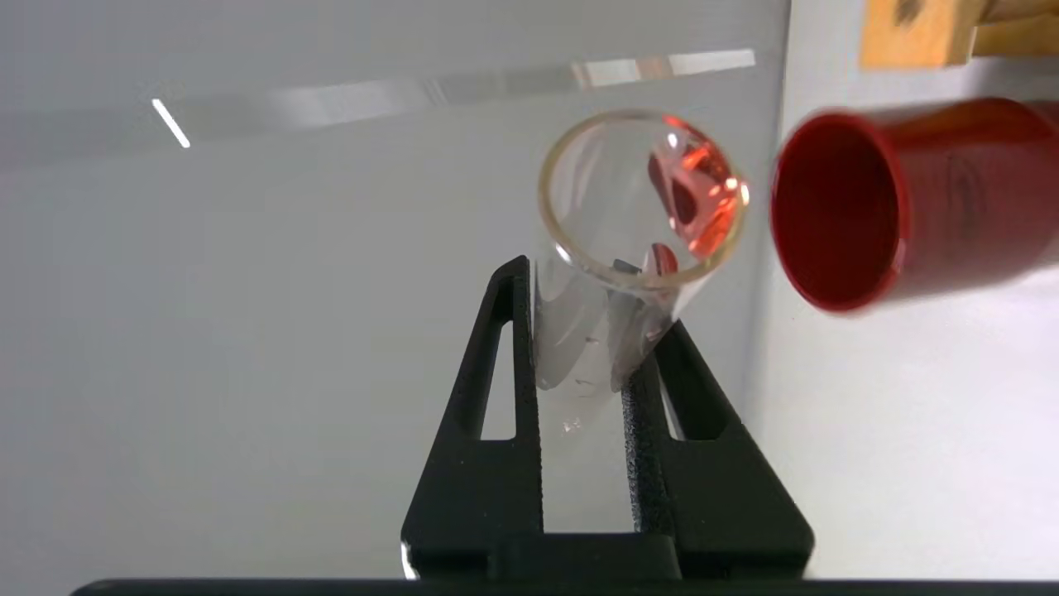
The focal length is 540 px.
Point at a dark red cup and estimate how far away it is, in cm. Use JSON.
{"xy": [917, 187], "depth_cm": 17.9}
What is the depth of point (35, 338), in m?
0.380
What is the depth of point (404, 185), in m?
0.375
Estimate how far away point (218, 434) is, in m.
0.434
